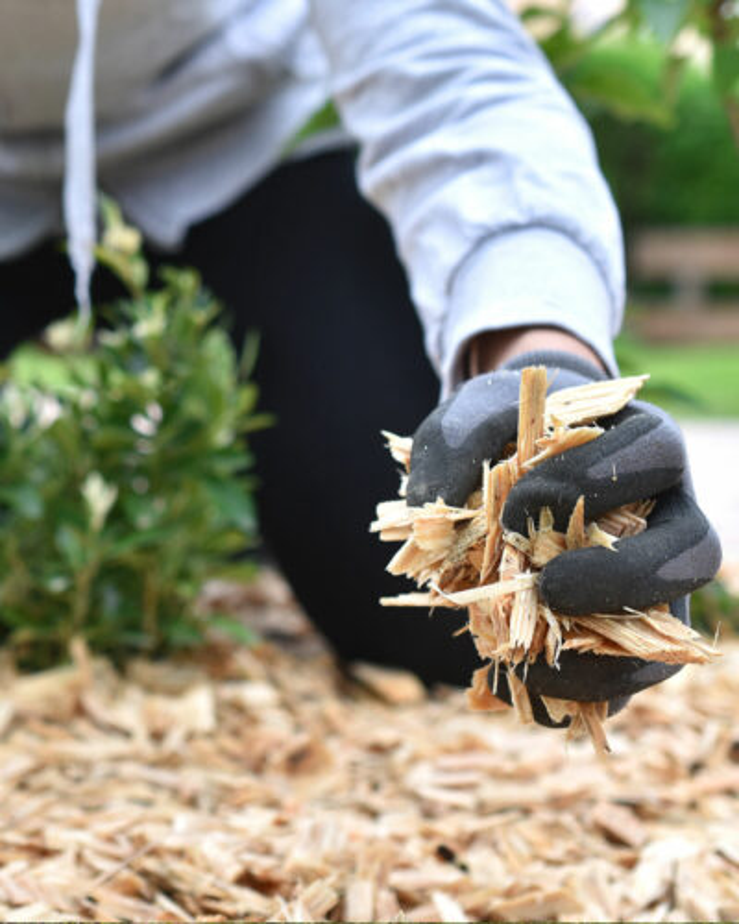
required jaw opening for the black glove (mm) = 97
